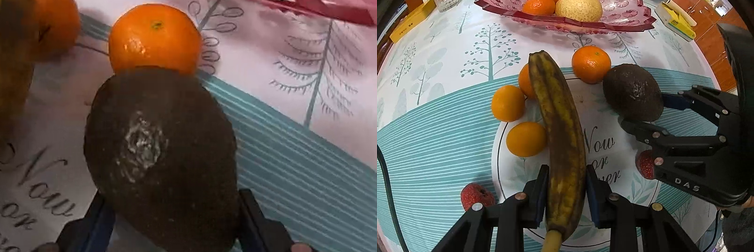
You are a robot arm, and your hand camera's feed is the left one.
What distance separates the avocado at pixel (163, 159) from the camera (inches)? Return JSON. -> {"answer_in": 3.3}
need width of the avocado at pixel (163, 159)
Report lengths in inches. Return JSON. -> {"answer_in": 2.0}
